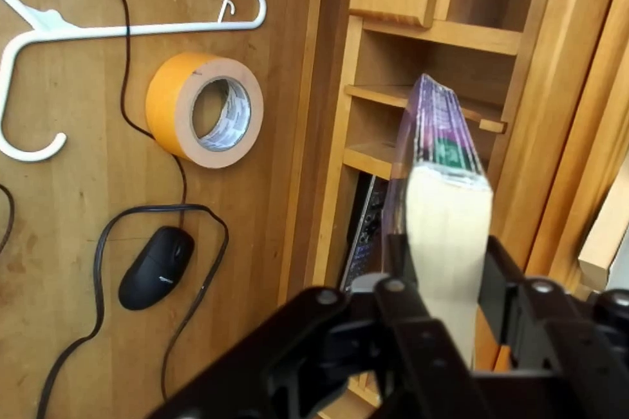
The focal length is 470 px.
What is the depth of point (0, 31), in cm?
36.7
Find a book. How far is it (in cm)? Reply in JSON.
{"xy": [438, 196], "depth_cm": 15.7}
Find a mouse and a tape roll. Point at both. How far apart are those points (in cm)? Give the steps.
Mouse: pixel (152, 277), depth ≈ 53.0 cm
Tape roll: pixel (189, 71), depth ≈ 46.4 cm
Offset in the image plane ≈ 22.1 cm
Depth offset = 53.0 - 46.4 = 6.6 cm
Straight-line distance = sqrt(offset in the image plane^2 + depth offset^2) = sqrt(22.1^2 + 6.6^2) = 23.1 cm
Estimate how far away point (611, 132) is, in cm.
31.6
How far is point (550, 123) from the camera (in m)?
0.33
